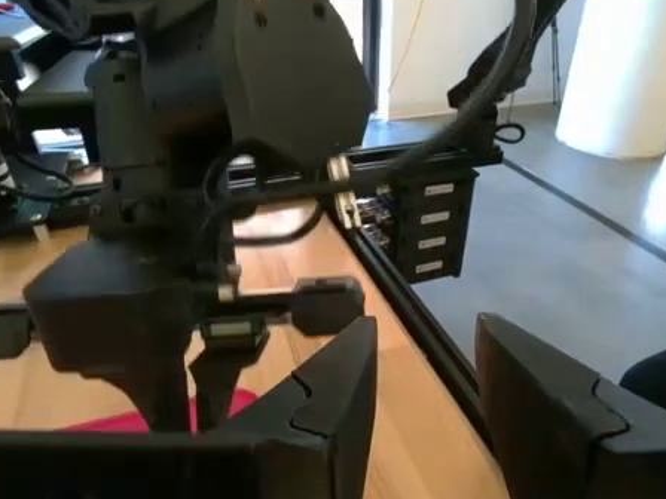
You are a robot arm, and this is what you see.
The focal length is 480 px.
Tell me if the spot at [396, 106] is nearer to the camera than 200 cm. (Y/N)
N
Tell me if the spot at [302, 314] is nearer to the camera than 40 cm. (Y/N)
Y
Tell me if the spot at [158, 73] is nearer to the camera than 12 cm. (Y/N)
N
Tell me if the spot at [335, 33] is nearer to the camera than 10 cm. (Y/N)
N
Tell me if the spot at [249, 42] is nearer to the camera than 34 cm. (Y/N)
Y
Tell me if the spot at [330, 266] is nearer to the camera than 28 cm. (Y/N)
N
